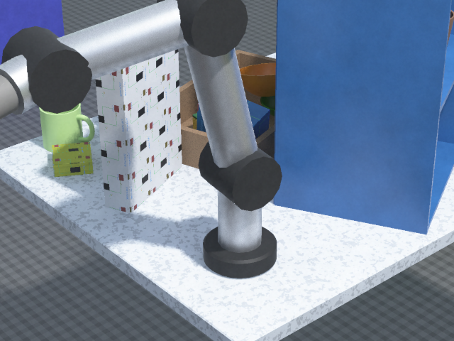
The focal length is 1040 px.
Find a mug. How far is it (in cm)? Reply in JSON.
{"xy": [64, 128], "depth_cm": 201.3}
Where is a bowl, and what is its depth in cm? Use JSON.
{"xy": [259, 82], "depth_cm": 211.3}
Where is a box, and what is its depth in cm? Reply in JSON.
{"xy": [139, 129], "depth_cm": 180.2}
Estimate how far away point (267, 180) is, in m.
1.61
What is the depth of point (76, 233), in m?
1.82
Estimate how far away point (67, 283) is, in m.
3.02
